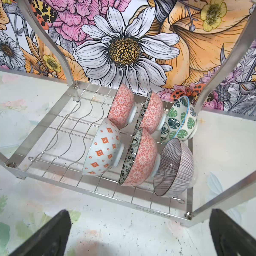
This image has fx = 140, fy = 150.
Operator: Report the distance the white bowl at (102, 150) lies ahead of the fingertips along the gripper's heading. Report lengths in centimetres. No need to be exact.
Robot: 15 cm from the fingertips.
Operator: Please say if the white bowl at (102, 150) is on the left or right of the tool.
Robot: Going by the photo, left.
